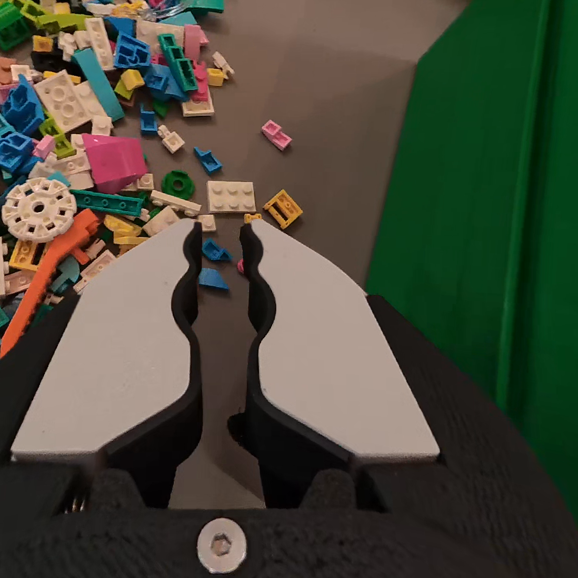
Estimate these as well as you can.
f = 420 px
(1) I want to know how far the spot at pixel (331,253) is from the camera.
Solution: 23.1 cm.
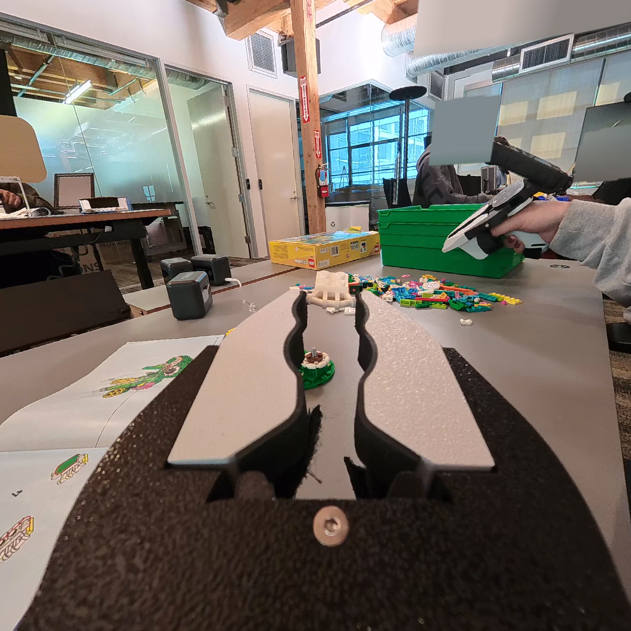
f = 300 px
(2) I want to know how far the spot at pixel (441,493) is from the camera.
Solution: 6.0 cm.
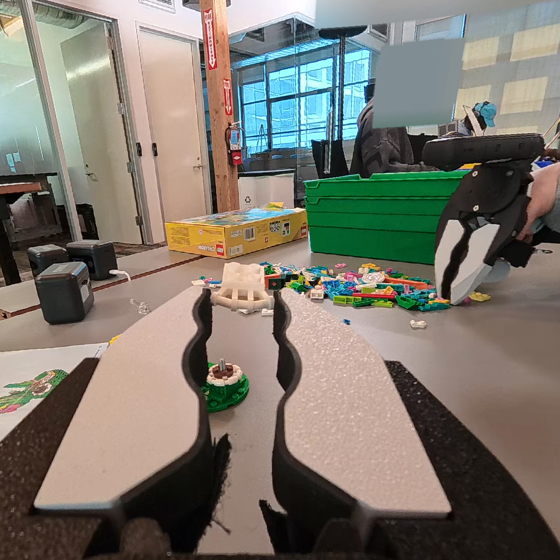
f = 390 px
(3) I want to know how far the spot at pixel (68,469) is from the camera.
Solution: 6.1 cm.
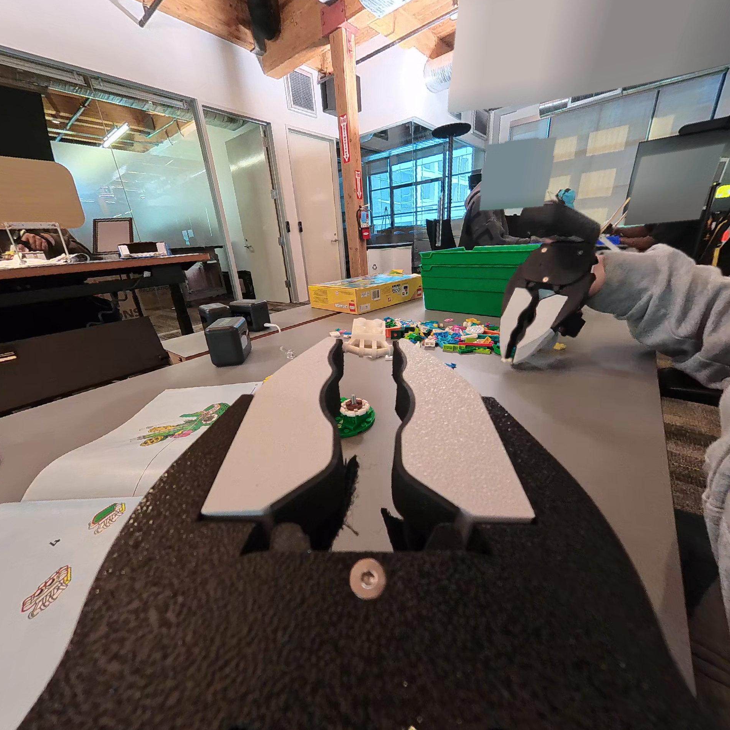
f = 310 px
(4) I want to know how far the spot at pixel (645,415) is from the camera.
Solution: 27.7 cm.
